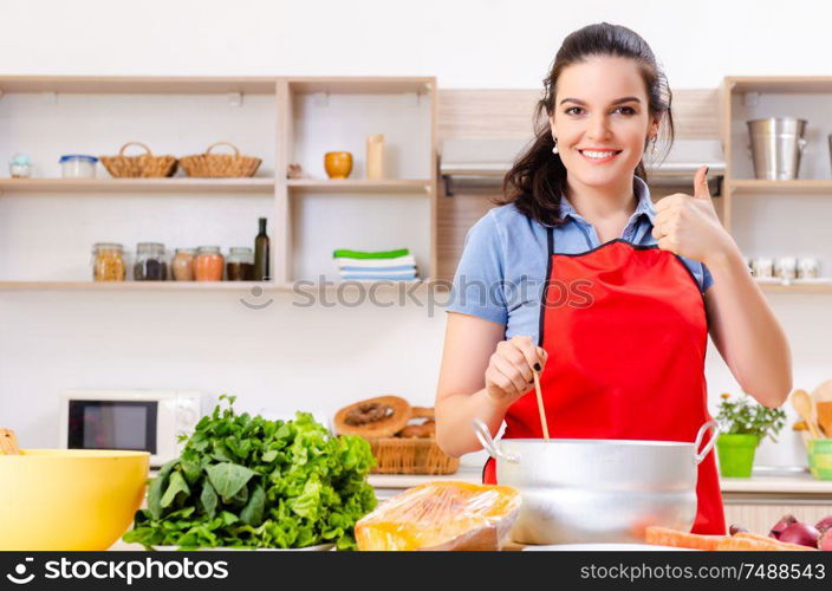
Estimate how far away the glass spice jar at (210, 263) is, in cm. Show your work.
Edge pixels: (208, 245), (208, 281)
Actual span ≈ 13.3 cm
Span in pixels = 281 − 245 = 36 px
Focal length ≈ 980 px
Depth = focal length × actual span / span in pixels = 980 × 13.3 / 36 = 362.1 cm
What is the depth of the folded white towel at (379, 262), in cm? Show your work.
Edge pixels: (335, 264), (415, 260)
Actual span ≈ 29.1 cm
Span in pixels = √((415 − 335)² + (264 − 260)²) = 80 px
Depth = focal length × actual span / span in pixels = 980 × 29.1 / 80 = 356.5 cm
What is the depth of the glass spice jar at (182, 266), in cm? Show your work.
Edge pixels: (182, 248), (182, 281)
Actual span ≈ 12.4 cm
Span in pixels = 281 − 248 = 33 px
Depth = focal length × actual span / span in pixels = 980 × 12.4 / 33 = 368.2 cm
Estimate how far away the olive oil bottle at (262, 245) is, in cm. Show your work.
Edge pixels: (262, 217), (262, 281)
Actual span ≈ 24.3 cm
Span in pixels = 281 − 217 = 64 px
Depth = focal length × actual span / span in pixels = 980 × 24.3 / 64 = 372.1 cm
